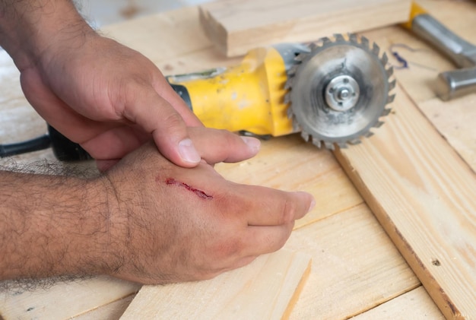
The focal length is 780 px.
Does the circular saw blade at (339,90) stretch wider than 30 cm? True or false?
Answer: False.
